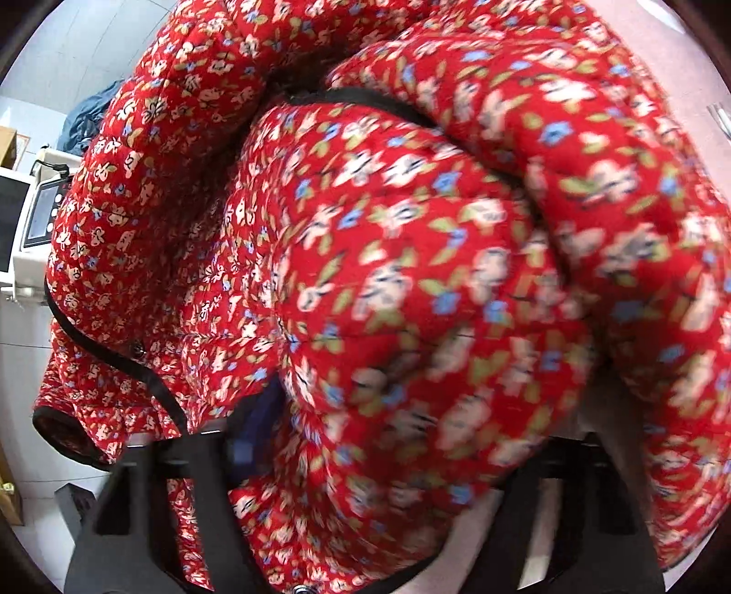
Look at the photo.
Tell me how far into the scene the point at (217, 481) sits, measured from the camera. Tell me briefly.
5.4 centimeters or so.
